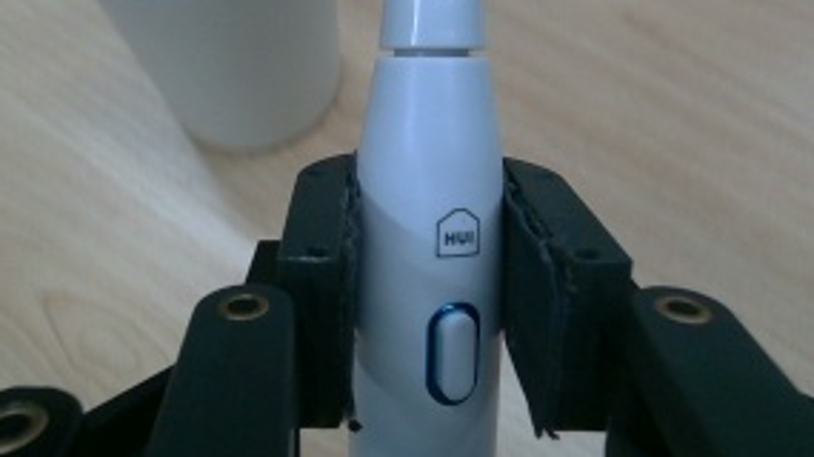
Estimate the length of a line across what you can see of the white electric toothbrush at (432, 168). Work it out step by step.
True size: about 2.0 cm
Endpoints: (358, 167), (500, 170)
Size in pixels = sqrt((500 - 358)^2 + (170 - 167)^2) = 142 px
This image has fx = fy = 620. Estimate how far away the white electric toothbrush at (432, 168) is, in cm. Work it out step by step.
Distance = focal length * true size / size in pixels = 620 * 2.0 / 142 = 8.7 cm
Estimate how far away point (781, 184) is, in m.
0.227
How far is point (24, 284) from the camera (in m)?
0.221
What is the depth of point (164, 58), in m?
0.183
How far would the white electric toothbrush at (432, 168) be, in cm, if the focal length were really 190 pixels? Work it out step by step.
Distance = focal length * true size / size in pixels = 190 * 2.0 / 142 = 2.7 cm
